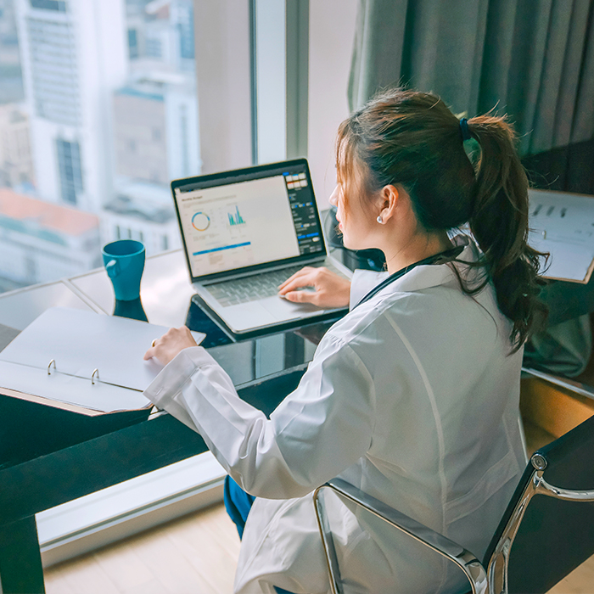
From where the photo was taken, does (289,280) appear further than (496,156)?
Yes

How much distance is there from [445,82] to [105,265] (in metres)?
1.02

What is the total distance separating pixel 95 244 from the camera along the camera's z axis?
1.97 metres

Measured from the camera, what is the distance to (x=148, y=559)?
1655 millimetres

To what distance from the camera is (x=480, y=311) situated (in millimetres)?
891

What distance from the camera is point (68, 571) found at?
1.60 meters

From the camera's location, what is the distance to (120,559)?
5.41 ft

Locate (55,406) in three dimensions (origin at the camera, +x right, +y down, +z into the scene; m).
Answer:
(-0.37, 0.17, 0.97)

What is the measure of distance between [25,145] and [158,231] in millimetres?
492

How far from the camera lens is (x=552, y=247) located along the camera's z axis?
1482mm

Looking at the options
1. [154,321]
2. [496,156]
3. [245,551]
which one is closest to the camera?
[496,156]

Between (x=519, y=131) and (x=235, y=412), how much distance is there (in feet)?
4.91

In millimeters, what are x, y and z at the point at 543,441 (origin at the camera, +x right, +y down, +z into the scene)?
(786, 462, 2041)

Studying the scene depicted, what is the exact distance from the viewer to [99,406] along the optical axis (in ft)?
3.17

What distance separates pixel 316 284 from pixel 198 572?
0.83 m

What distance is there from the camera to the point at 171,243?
6.95 feet

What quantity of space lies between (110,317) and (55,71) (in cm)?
85

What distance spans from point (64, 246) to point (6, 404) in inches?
39.4

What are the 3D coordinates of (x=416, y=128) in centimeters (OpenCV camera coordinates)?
(16, -23, 87)

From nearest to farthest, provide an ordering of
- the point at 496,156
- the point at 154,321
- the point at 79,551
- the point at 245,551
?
the point at 496,156 < the point at 245,551 < the point at 154,321 < the point at 79,551

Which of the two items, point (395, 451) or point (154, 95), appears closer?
point (395, 451)

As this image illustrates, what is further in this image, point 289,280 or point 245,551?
point 289,280

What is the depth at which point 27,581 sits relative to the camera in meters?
1.05
